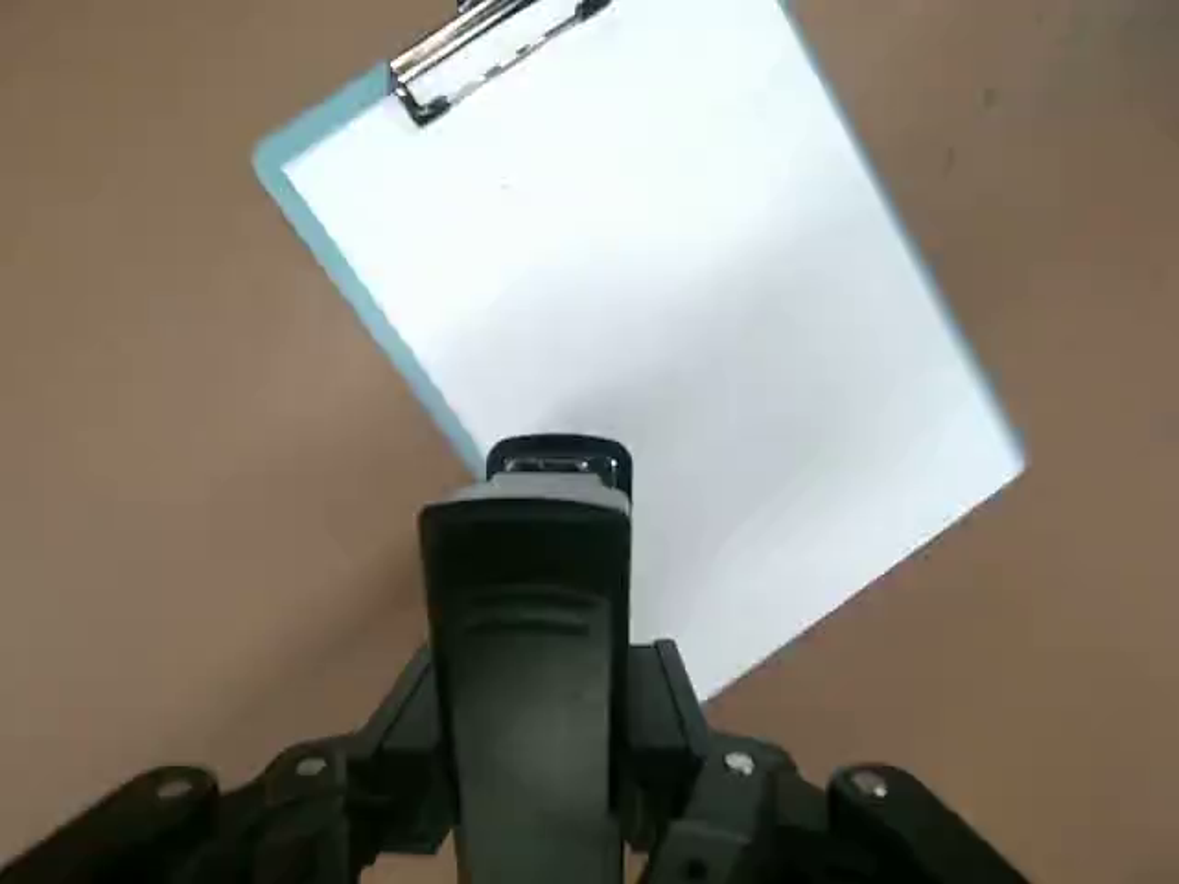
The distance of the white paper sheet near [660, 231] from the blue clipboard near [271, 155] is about 15.9 cm.
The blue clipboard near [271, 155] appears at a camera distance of 28.0 cm.
